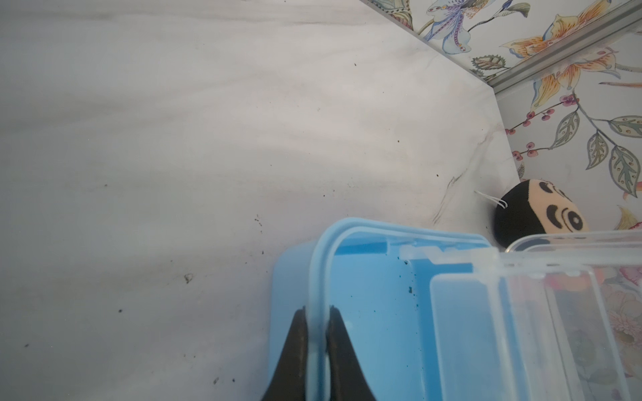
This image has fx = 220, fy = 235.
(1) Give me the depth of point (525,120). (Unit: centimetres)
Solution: approx. 53.2 centimeters
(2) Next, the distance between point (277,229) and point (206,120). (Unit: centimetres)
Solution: approx. 8.1 centimeters
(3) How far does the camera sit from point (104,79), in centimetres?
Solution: approx. 12.1 centimeters
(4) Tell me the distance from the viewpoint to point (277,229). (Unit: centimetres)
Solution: approx. 15.5 centimeters
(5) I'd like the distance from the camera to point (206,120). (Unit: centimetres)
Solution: approx. 14.5 centimeters
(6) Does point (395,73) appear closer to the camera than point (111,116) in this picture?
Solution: no
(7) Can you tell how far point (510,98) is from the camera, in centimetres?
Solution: approx. 55.4 centimeters
